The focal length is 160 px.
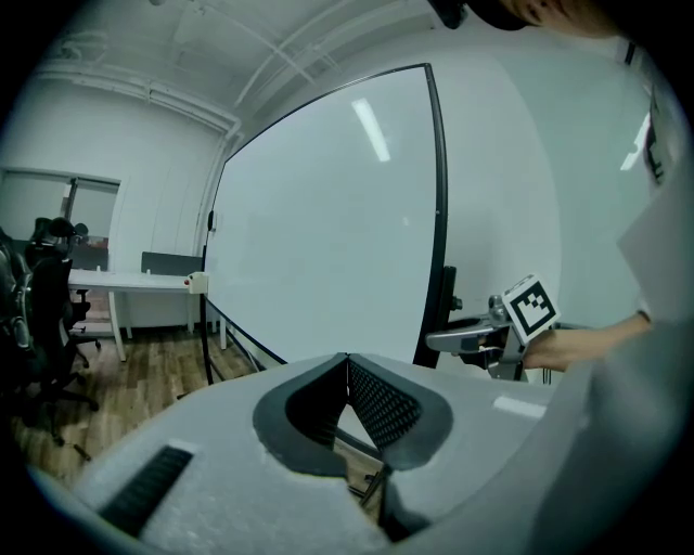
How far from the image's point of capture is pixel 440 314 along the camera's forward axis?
252mm

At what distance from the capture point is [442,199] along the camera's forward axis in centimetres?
25.0

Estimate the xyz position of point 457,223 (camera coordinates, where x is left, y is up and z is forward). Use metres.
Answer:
(-0.443, 0.210, 0.577)

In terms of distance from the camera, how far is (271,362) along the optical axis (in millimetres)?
1255

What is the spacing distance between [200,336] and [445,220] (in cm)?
259.6

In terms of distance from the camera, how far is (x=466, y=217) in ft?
1.817

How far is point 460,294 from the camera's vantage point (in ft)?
1.856

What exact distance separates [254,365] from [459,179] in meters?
2.098

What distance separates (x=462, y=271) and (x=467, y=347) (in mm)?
474

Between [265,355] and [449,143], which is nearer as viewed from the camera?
[449,143]

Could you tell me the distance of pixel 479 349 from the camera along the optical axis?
0.187m

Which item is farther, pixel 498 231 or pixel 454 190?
pixel 454 190

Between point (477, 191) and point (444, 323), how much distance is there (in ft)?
2.047

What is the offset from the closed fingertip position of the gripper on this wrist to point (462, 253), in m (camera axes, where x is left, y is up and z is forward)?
(-0.443, 0.142, 0.456)

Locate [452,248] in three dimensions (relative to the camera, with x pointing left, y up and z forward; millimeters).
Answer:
(-421, 108, 589)

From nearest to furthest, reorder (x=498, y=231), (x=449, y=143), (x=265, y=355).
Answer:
(x=498, y=231) → (x=449, y=143) → (x=265, y=355)

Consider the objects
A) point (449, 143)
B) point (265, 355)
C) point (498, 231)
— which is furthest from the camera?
point (265, 355)

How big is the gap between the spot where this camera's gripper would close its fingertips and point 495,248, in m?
0.686

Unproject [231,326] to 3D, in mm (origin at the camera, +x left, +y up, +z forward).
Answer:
(1500, -664, 1805)

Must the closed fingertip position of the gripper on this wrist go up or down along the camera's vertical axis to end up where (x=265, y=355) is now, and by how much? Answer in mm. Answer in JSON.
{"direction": "down", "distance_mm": 678}

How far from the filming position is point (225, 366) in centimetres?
126.3

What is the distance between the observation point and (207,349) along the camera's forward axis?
107.4 centimetres

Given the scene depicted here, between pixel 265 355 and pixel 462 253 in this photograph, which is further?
pixel 265 355

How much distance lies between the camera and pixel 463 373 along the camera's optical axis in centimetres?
51.8

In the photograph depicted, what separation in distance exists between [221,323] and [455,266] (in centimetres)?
212.1

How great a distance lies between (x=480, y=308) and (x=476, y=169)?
0.577m
